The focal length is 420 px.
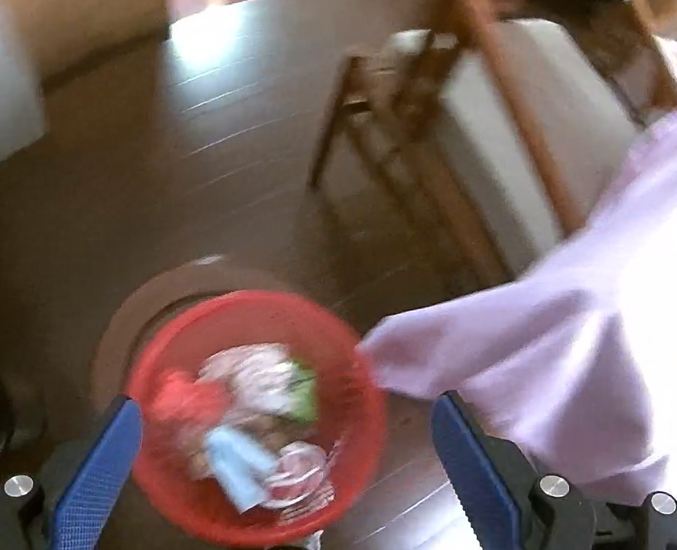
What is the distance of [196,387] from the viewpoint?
342mm

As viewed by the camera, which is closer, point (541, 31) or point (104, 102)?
point (541, 31)

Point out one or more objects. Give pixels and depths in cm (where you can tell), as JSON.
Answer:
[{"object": "lilac cloth", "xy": [595, 327], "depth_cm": 18.1}, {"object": "pale cushion", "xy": [487, 130], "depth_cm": 54.2}, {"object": "light blue face mask", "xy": [237, 464], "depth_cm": 31.9}, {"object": "red mesh basket", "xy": [355, 396]}]

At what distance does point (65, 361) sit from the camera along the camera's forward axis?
776 mm

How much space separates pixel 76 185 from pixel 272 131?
53.1 centimetres

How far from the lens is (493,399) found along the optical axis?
0.208 metres

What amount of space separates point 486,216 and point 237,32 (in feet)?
3.544

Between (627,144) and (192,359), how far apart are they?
78.0 cm

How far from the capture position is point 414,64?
50.4cm

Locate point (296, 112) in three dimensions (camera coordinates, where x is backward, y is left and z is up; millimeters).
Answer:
(-1103, 108, 447)

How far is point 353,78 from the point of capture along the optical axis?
0.637 meters

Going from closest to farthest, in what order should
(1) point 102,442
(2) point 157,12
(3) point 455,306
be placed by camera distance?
(1) point 102,442, (3) point 455,306, (2) point 157,12

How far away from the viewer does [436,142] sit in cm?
61.4

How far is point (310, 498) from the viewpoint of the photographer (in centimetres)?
31.9

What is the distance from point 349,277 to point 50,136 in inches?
35.46

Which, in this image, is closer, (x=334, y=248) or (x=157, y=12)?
(x=334, y=248)

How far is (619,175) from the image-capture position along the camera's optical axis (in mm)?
538

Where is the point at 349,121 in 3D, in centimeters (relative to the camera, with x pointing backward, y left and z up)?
(-74.2, -2.4, 28.0)
